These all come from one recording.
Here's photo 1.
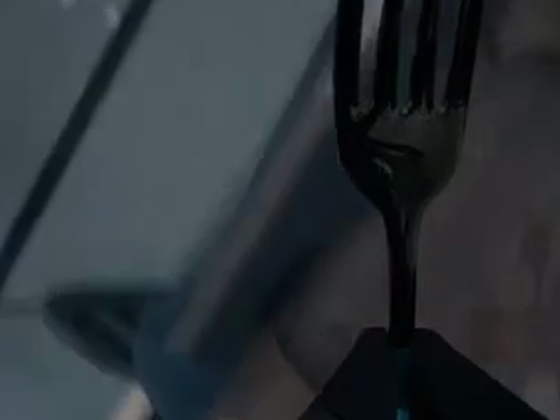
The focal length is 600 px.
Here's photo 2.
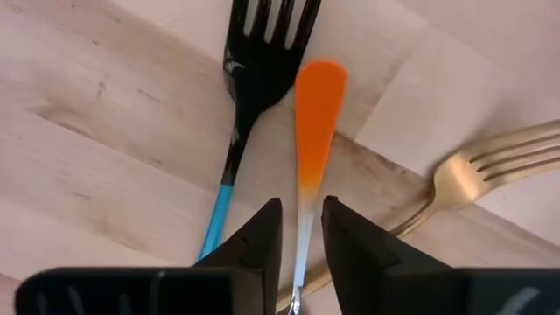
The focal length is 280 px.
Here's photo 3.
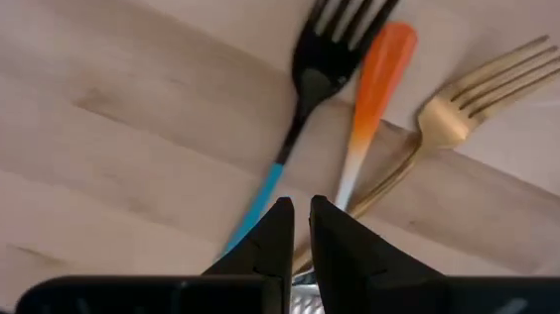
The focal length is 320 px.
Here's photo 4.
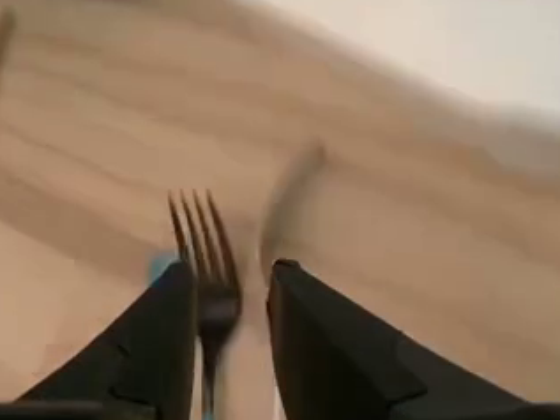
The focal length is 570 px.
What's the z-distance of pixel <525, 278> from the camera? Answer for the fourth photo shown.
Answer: ~0.2m
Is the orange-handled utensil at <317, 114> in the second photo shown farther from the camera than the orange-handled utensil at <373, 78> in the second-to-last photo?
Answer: no
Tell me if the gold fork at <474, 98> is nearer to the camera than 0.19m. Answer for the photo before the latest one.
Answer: yes
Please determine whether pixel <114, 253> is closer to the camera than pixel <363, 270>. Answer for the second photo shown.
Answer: no
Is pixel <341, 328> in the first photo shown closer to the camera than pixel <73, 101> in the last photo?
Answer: yes
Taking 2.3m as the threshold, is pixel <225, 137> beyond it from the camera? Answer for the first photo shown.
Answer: no
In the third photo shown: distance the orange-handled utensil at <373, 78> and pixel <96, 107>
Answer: ~0.1m
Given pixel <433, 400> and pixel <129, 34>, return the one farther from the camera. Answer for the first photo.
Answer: pixel <129, 34>
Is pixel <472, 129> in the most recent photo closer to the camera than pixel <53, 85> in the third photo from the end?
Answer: no
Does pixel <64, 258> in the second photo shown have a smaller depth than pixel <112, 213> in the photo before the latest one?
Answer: yes
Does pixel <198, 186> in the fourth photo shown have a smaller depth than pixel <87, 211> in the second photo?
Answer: no
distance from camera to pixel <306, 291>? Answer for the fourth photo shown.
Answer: ~0.1m
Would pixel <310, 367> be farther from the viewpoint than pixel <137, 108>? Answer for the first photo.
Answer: no
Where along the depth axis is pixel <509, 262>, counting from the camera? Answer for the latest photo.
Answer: ~0.2m
